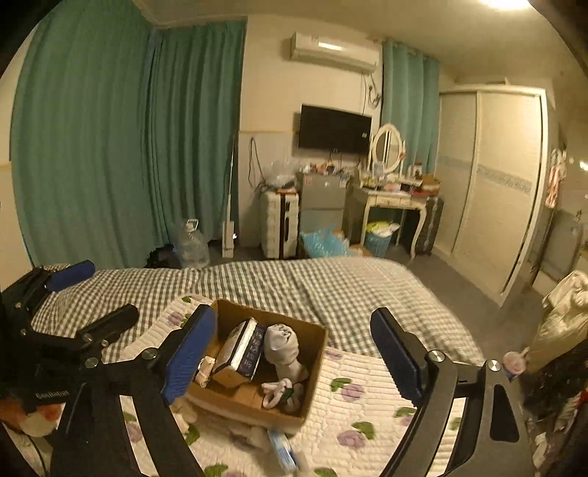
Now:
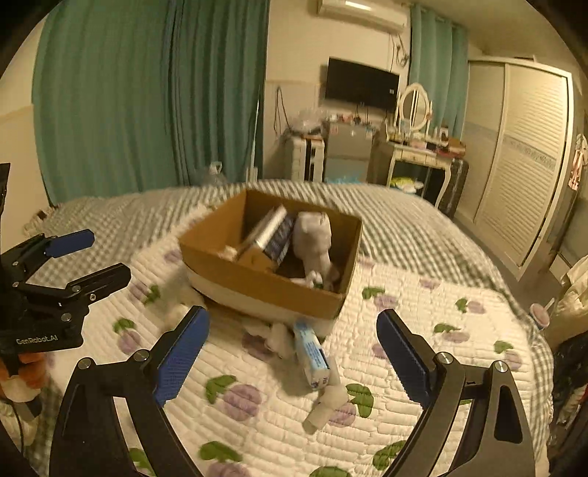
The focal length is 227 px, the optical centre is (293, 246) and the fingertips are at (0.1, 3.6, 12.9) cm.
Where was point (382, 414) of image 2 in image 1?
out of view
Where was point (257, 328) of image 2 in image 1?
[239, 429]
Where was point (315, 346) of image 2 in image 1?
[285, 450]
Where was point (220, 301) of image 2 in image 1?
[206, 408]
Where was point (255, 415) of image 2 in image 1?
out of view
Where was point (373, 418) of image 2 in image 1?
out of view
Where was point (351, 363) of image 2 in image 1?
[318, 451]
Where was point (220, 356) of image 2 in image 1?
[213, 449]
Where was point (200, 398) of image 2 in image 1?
out of view
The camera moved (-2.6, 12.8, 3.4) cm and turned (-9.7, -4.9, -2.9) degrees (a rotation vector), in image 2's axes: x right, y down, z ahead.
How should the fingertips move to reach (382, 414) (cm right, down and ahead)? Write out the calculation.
Match in image 1: out of view, so can't triangulate
Depth ≈ 19.2 cm
Right of the camera ≈ 10.1 cm
Down from the camera ≈ 19.3 cm
Offset = (right, down, depth) − fingertips = (10.1, 19.3, 19.2) − (0.1, 3.6, 12.9) = (10.0, 15.7, 6.3) cm
Between the fingers? no
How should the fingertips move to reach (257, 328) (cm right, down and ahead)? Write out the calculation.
Match in image 1: (239, 429)
Lens distortion: too large to triangulate
Depth ≈ 27.5 cm
Right of the camera ≈ -4.6 cm
Down from the camera ≈ 10.5 cm
Offset = (right, down, depth) − fingertips = (-4.6, 10.5, 27.5) − (0.1, 3.6, 12.9) = (-4.7, 6.9, 14.6) cm
Between the fingers? no
